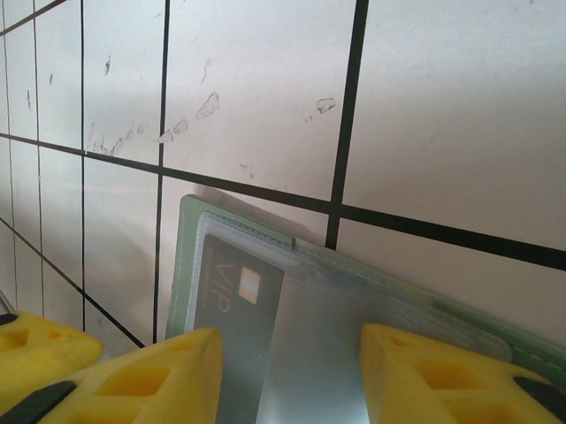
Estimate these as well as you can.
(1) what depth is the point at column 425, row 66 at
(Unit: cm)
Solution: 8.4 cm
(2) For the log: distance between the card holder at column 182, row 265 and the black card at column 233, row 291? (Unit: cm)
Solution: 3.3 cm
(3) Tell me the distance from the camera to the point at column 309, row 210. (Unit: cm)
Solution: 11.1 cm
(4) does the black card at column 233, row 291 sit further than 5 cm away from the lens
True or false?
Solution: true
